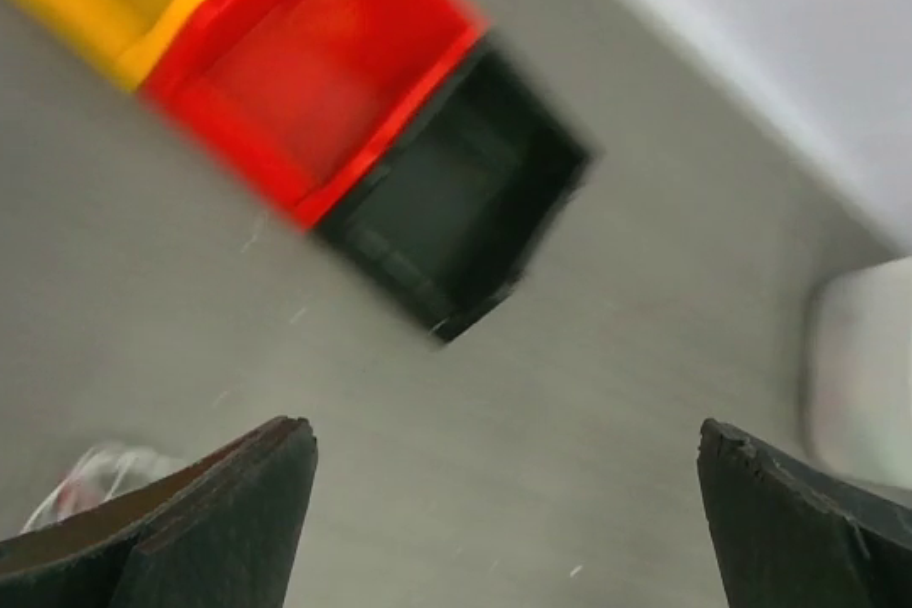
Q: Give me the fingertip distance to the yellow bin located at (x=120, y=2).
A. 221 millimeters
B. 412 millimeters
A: B
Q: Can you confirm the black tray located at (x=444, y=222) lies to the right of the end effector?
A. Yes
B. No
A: B
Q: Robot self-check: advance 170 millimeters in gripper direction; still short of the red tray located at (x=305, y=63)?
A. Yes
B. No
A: A
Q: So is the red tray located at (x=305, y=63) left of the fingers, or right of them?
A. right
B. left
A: B
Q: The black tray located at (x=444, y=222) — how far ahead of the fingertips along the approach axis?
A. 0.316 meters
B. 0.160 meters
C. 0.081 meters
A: A
